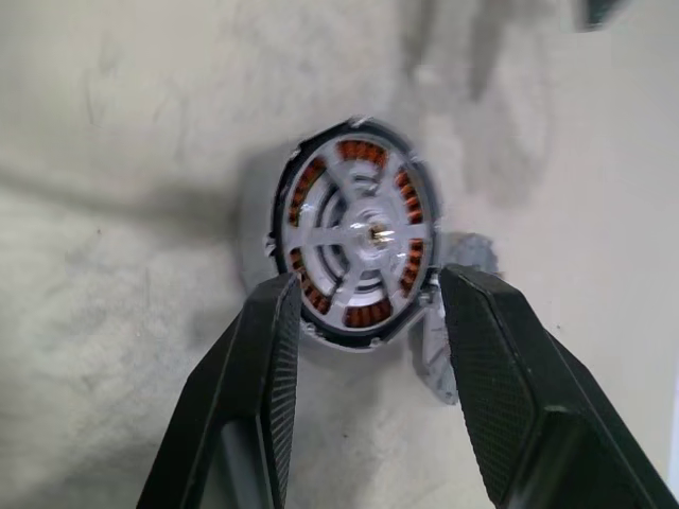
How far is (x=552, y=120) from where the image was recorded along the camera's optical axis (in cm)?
26.6

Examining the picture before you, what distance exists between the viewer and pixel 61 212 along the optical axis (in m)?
0.100

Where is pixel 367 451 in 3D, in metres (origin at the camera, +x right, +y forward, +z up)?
(0.013, 0.158, -0.074)

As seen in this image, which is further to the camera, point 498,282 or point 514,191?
point 514,191

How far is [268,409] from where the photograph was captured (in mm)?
62

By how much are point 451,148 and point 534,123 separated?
0.282 feet

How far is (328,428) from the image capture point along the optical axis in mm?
147

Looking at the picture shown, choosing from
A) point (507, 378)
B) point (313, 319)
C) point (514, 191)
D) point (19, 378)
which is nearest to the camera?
point (507, 378)

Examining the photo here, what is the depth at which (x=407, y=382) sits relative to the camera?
0.172 m

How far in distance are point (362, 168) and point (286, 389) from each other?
89 mm

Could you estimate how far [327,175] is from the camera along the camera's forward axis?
0.445 ft

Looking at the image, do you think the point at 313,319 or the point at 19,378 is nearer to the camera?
the point at 19,378

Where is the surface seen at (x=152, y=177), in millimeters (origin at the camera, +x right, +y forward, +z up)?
(-49, 113, 21)

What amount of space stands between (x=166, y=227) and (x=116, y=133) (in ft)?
0.089

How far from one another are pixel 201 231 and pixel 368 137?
2.56 inches

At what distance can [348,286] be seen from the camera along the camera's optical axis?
0.140 m

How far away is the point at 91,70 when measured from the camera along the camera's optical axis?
0.346 feet

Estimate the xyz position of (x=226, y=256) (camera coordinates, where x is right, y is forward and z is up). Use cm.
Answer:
(-3.2, 12.5, 0.0)

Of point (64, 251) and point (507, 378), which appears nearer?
point (507, 378)

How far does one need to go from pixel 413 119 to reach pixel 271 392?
153 mm

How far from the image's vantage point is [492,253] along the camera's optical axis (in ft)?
0.703

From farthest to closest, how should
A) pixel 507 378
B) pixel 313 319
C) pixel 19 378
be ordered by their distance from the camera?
pixel 313 319 > pixel 19 378 > pixel 507 378

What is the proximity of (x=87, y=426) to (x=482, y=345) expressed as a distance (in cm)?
9.4
